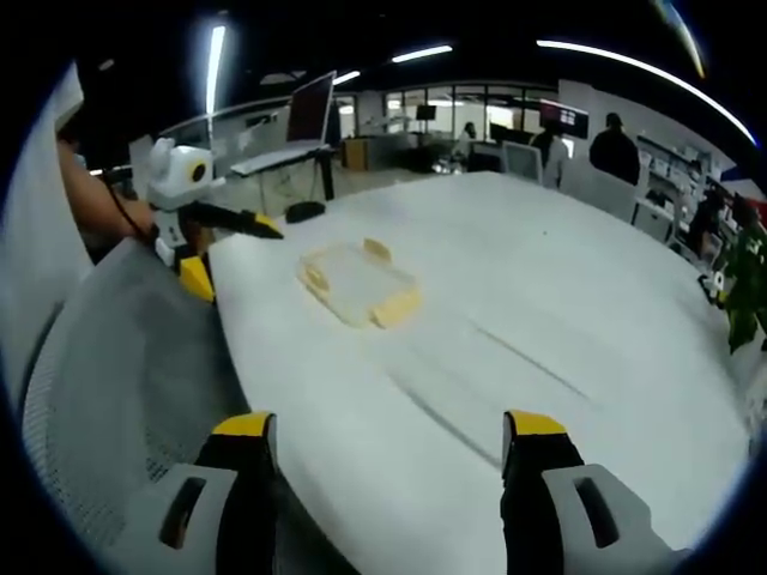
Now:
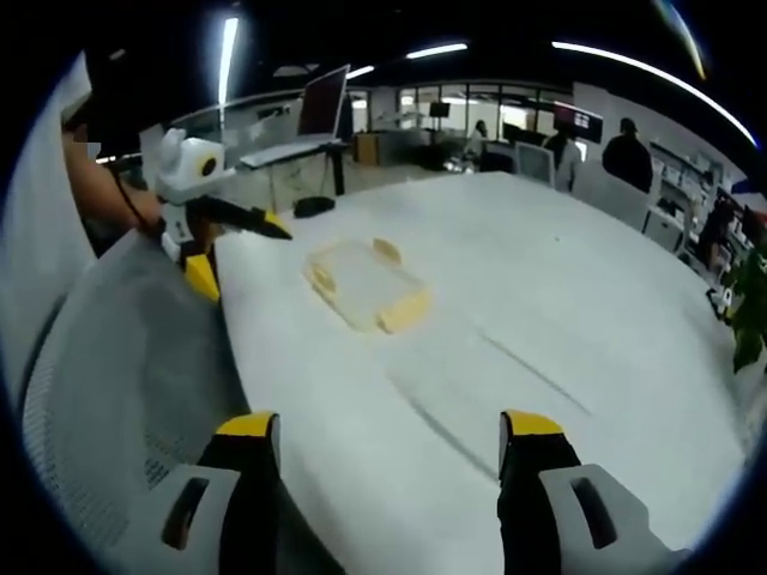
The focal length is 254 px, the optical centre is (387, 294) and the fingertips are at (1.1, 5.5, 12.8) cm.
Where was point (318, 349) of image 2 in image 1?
[313, 345]
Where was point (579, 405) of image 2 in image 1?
[577, 391]
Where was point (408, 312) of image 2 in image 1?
[400, 307]
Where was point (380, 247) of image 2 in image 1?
[370, 247]
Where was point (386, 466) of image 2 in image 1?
[386, 458]
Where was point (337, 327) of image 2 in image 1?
[331, 324]
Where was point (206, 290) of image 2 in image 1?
[201, 292]
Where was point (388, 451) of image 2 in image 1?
[387, 442]
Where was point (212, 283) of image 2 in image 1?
[207, 284]
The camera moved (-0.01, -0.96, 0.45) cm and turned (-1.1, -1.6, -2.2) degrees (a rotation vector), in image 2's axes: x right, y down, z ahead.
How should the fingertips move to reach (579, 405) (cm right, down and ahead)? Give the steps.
Same point in image 1: (577, 391)
Lens distortion: too large to triangulate
Depth ≈ 17.4 cm
Right of the camera ≈ 18.5 cm
Down from the camera ≈ 10.7 cm
From the fingertips = (right, down, depth) − fingertips = (18.5, 10.7, 17.4) − (1.1, 5.5, 12.8) = (17.4, 5.2, 4.6) cm
Would the fingertips close on that exact spot? no
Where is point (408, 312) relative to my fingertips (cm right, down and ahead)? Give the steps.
Same point in image 1: (400, 307)
Lens distortion: small
With the camera's turn undone = (400, 307) rotated by (1.1, 1.6, 2.2) degrees = (407, 303)
Disparity in y = 303 − 312 = -9 px, too small to triangulate
Depth ≈ 28.5 cm
Right of the camera = (x − centre x) × depth / focal length = (408 − 387) × 28.5 / 254 = 2.4 cm
Down from the camera = (y − centre y) × depth / focal length = (312 − 294) × 28.5 / 254 = 2.0 cm
From the fingertips = (right, down, depth) − fingertips = (2.4, 2.0, 28.5) − (1.1, 5.5, 12.8) = (1.3, -3.5, 15.7) cm
Would the fingertips close on that exact spot? no
